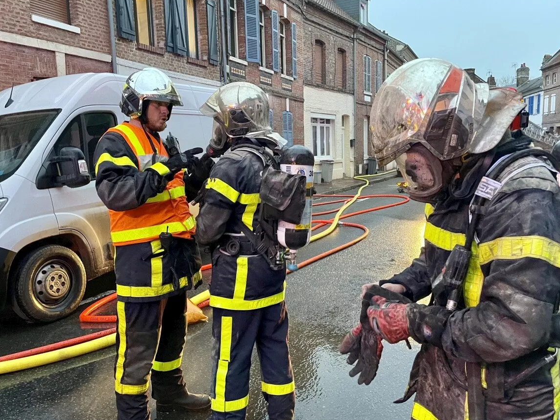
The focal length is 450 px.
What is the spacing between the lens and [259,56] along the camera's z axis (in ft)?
50.1

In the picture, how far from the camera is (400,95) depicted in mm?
1382

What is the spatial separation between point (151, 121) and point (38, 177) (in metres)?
2.27

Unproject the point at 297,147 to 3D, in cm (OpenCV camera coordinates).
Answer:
(10, -34, 243)

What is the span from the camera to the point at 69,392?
3.25m

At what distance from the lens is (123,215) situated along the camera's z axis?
2.59m

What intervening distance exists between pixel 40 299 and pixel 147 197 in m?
2.77

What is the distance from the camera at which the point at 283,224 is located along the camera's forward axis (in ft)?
7.83

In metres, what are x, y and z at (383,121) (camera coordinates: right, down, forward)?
(0.33, -0.28, 1.43)

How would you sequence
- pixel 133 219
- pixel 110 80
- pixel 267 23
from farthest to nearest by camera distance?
1. pixel 267 23
2. pixel 110 80
3. pixel 133 219

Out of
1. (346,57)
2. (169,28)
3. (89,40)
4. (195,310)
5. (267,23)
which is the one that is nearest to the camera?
(195,310)

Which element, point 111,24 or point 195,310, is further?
point 111,24

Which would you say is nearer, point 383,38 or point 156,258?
point 156,258

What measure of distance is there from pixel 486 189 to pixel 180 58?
1169 centimetres

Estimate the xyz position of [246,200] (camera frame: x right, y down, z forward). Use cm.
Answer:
(-18, -5, 244)

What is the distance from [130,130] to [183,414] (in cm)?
188

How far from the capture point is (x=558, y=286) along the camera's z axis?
1.15m

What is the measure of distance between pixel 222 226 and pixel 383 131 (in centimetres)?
119

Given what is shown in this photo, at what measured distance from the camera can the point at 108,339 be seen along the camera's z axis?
12.7ft

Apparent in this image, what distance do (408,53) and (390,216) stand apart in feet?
95.3

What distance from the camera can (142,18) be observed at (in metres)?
11.0

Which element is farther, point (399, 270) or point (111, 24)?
point (111, 24)

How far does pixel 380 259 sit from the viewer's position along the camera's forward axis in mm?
6733
